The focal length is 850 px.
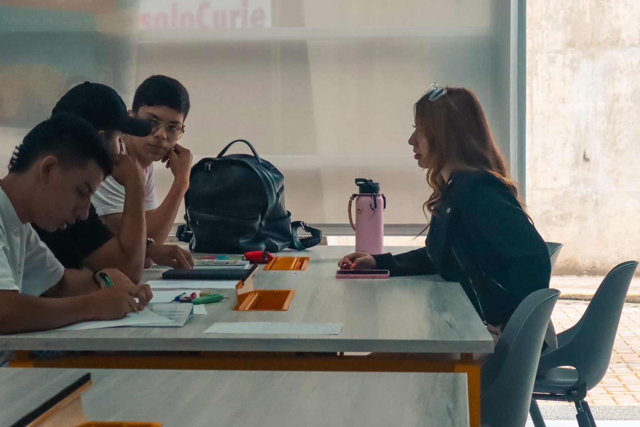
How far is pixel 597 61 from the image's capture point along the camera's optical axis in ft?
23.9

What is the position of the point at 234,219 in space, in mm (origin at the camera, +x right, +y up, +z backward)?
(-280, -19, -2771)

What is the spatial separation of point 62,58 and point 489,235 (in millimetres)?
2227

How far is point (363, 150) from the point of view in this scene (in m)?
3.61

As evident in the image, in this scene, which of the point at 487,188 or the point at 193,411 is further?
the point at 487,188

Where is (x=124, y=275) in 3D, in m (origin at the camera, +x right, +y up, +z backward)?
(-0.47, -0.15, -1.99)

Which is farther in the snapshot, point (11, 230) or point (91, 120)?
point (91, 120)

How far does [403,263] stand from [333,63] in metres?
1.44

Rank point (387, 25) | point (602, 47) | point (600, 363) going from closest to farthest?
point (600, 363) < point (387, 25) < point (602, 47)

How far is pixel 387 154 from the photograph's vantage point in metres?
3.61

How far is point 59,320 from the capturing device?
1.55 meters

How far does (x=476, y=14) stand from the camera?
11.6 feet

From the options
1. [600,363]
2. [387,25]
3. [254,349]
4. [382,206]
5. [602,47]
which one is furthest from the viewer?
[602,47]

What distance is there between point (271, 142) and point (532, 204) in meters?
4.02

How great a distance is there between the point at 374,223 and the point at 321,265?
0.29 m

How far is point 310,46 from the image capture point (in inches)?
142

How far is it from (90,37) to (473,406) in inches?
104

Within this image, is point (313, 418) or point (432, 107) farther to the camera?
point (432, 107)

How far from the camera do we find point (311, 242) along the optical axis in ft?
10.3

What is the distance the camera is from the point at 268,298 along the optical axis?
198cm

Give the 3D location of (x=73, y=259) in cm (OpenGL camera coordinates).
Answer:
(-66, -12, -224)

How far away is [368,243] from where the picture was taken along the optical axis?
2749mm

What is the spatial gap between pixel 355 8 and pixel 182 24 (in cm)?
74
